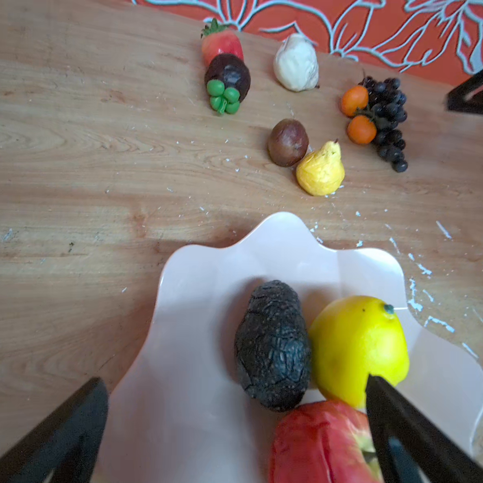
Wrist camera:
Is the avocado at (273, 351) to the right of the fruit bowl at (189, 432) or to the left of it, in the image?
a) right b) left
a)
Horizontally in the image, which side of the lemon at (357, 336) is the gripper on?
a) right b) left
b)
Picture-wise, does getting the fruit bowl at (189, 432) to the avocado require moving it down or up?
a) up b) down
a)
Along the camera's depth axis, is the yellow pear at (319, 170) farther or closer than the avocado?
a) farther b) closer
a)
